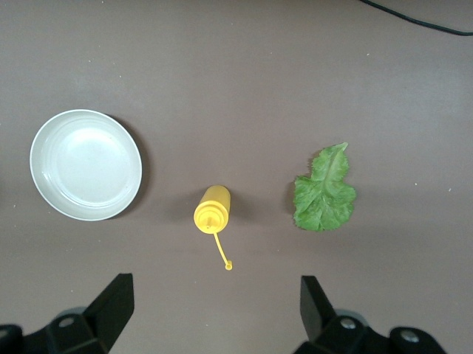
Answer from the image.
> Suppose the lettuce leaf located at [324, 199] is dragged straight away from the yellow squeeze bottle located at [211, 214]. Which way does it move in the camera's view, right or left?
right
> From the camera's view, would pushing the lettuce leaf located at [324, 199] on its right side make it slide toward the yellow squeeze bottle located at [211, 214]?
yes
